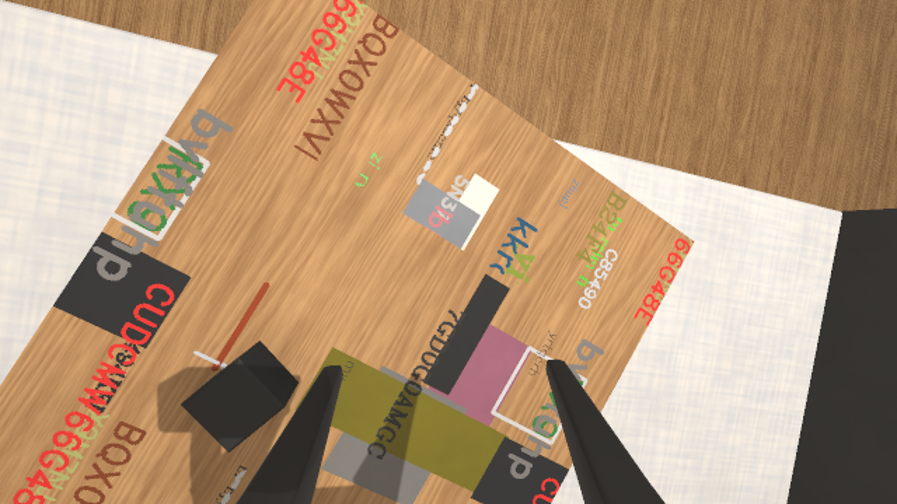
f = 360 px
Input: left or right of the jaws: the spot at [359, 385]
A. right
B. left
Output: B
Input: Determine which is closer to the fingertips between the spot at [87, 385] and the cube at [241, 396].
A. the cube at [241, 396]
B. the spot at [87, 385]
Output: A
Input: Moving forward 0.21 m along where it's aimed, does the hand stay short of the spot at [665, 424]?
A. Yes
B. No
Output: B
Input: The spot at [665, 424] sits on which side of the fingers, left or right?
A. right
B. left
Output: A
Input: Estimate how much forward motion is left before the fingertips draw level with the spot at [359, 385].
A. 0.056 m
B. 0.079 m
Output: B
Input: on the wrist cam picture how far up or down is the spot at [359, 385] from where the fingers aim
A. 0.107 m up
B. 0.107 m down
Output: B
